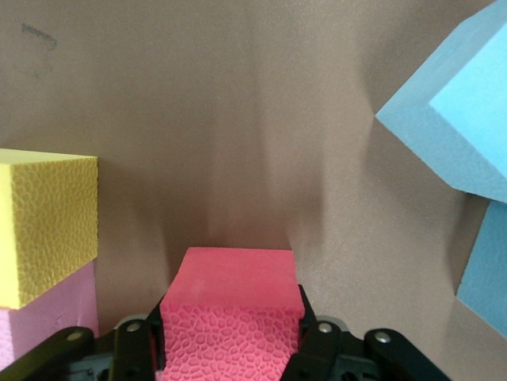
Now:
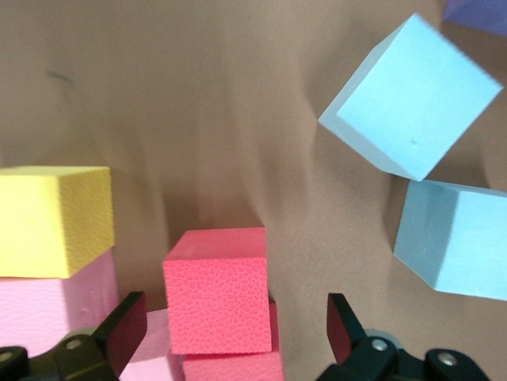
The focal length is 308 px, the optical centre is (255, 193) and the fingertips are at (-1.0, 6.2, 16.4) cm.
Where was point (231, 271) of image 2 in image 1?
[255, 325]
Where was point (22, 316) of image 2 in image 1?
out of view
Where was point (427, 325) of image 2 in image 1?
out of view
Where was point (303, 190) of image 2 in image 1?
[345, 206]
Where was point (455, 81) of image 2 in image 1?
out of view
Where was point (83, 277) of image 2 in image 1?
[47, 303]
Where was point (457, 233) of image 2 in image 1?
out of view
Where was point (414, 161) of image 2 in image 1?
out of view
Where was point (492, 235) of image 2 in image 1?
out of view
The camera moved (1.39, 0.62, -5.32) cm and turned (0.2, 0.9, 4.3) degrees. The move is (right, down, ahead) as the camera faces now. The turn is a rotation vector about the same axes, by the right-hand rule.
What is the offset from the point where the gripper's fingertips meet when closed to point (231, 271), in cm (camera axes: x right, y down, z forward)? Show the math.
In image 1: (255, 325)
Lens distortion: small
With the camera's turn undone = (255, 325) rotated by (-0.2, -0.9, -4.3) degrees = (260, 326)
Parallax in y = 326 - 271 = 55 px
Pixels from centre = 326 - 193 = 133 px
Depth = (focal length · move down - pixels from centre · move ahead) / parallax = (308 · 0.62 - 133 · (-5.32)) / 55 = (190.96 - (-707.56)) / 55 = 898.52 / 55 = 16.3 cm
Right of the camera = (x - centre x) · depth / focal length = (231 - 255) · 16.3 / 308 = -1.3 cm
Down from the camera = (y - centre y) · depth / focal length = (271 - 193) · 16.3 / 308 = 4.1 cm
Offset = (right, down, depth) - fingertips = (-1.3, 4.1, 16.3) - (-1.0, 6.2, 16.4) = (-0.3, -2.1, -0.1) cm
Is that point where the fingertips would close? no
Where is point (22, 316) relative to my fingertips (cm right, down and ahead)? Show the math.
In image 1: out of view, so can't triangulate
Depth by eye ≈ 17.7 cm
Right of the camera ≈ -13.6 cm
Down from the camera ≈ 7.1 cm
Offset = (right, down, depth) - fingertips = (-13.6, 7.1, 17.7) - (-1.0, 6.2, 16.4) = (-12.6, 0.9, 1.3) cm
Is that point where the fingertips would close? no
